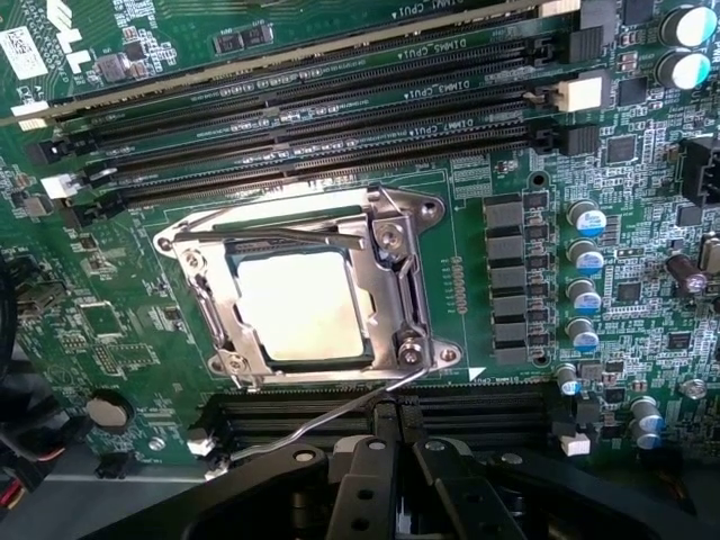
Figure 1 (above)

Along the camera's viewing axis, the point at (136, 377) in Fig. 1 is 198 mm out.
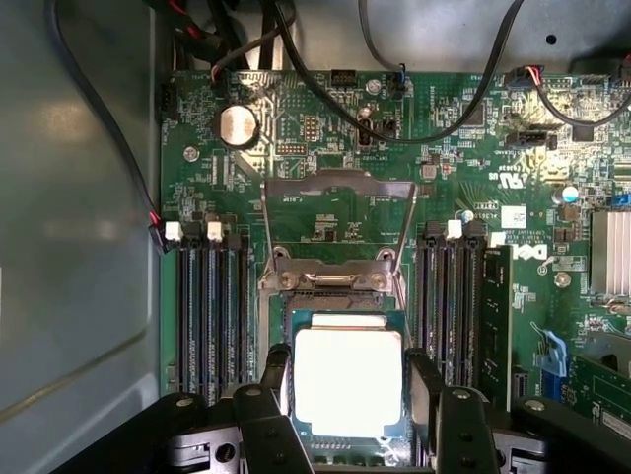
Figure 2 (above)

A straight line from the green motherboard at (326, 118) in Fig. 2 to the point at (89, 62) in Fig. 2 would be 108 mm long.
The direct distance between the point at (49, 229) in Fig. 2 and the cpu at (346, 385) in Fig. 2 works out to 113 mm.
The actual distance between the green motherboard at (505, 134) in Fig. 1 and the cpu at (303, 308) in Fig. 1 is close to 84 mm.
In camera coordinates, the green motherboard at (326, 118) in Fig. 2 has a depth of 202 mm.
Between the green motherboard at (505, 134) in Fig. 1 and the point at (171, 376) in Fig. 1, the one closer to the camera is the green motherboard at (505, 134) in Fig. 1.
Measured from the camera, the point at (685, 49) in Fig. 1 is 106 mm away.
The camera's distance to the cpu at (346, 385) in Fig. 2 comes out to 141 mm.
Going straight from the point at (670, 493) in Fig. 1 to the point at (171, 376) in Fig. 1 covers 205 mm.
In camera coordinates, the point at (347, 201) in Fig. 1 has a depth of 139 mm.
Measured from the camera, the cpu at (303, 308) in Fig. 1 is 154 mm away.
